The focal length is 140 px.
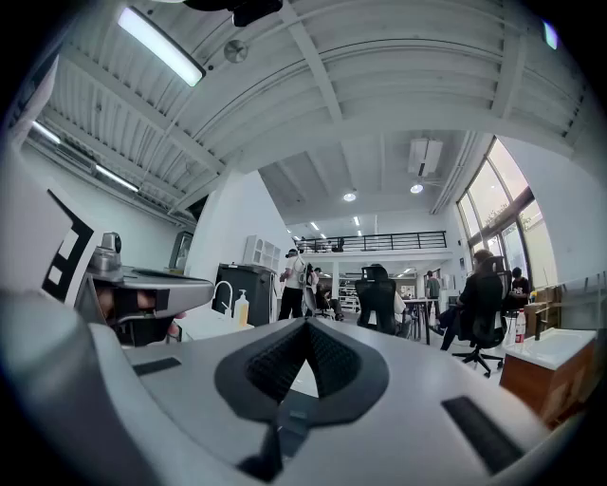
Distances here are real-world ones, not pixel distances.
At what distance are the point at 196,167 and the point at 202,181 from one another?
0.969 ft

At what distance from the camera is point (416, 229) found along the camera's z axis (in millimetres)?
5861

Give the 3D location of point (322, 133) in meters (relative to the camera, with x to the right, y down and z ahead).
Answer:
(0.171, -1.173, 1.269)

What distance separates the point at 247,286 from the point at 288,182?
20.548ft

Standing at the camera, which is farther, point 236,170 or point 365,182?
point 365,182

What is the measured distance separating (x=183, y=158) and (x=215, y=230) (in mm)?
1749

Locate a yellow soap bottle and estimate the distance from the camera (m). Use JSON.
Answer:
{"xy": [242, 308], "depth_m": 0.996}

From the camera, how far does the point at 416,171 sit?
4.374 meters

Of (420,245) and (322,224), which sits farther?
(322,224)

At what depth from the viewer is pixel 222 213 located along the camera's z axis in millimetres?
1595

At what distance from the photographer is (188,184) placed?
2.426m

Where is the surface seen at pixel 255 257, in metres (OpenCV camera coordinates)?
(-1.102, 0.265, 2.987)

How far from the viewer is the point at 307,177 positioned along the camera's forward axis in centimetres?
649.3

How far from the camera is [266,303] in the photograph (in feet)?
5.262

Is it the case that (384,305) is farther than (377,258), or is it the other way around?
(377,258)

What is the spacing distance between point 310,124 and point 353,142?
177.02 inches

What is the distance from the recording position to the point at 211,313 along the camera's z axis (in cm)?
126.6

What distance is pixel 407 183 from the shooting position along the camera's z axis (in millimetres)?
5582
